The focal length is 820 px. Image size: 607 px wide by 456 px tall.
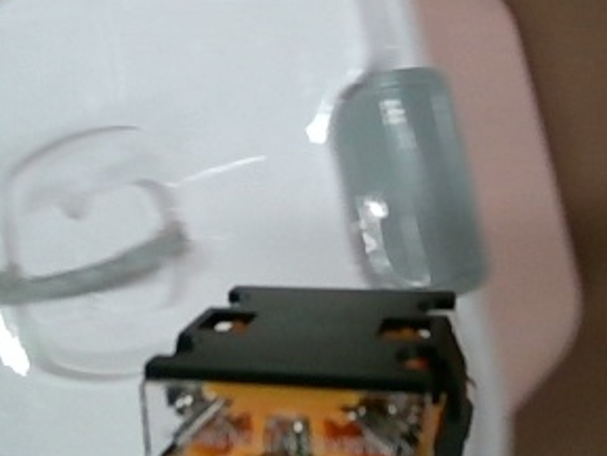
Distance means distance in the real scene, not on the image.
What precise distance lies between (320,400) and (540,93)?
0.936 feet

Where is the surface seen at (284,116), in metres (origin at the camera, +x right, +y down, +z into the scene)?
(-0.006, -0.035, 0.251)

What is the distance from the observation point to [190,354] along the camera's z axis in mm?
112

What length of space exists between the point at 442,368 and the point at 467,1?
0.235m

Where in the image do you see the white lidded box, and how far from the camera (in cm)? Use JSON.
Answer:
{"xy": [211, 146], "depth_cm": 27.5}

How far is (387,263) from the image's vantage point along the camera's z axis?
232mm

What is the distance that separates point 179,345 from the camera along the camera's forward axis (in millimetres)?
118

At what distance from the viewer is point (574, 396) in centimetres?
37.3

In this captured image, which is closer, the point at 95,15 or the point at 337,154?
the point at 337,154

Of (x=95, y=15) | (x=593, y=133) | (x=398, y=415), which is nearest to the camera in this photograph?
(x=398, y=415)

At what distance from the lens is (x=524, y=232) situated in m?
0.302

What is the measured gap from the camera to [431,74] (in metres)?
0.226

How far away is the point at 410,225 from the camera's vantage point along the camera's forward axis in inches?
8.84

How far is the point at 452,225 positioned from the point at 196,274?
0.105 meters

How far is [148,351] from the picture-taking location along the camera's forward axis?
0.321 meters

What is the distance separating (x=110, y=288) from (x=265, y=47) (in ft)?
0.418

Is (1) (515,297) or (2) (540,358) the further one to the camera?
(2) (540,358)

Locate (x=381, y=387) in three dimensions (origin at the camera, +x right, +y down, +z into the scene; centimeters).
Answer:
(1.0, 1.9, 10.2)
